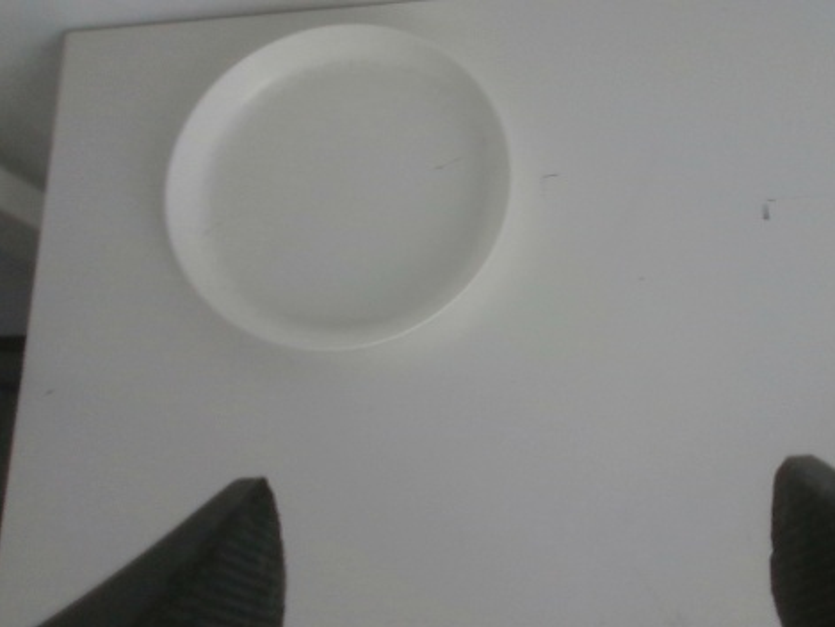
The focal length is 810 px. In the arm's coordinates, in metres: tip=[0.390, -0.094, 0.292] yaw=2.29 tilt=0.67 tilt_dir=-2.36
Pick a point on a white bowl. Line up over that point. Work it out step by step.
White bowl: pixel (337, 179)
Going straight down, the gripper lands at: (559, 558)
Gap right in the image ~ -0.114 m
Gap up in the image ~ 0.204 m
Image right, in the arm's axes = (cos(yaw), sin(yaw)) = (cos(2.29), sin(2.29)) = (-0.659, 0.752)
Image up, in the arm's axes = (-sin(yaw), cos(yaw)) = (-0.752, -0.659)
Move = gap right * image right + gap up * image up = -0.114 * (-0.659, 0.752) + 0.204 * (-0.752, -0.659) = (-0.078, -0.220) m
Target = tip + move = (0.390, -0.094) + (-0.078, -0.220) = (0.312, -0.314) m
Distance to move = sqrt((-0.078)**2 + (-0.220)**2) = 0.233 m
Lined up before the move (within 0.02 m)? 0.233 >= 0.02, so no
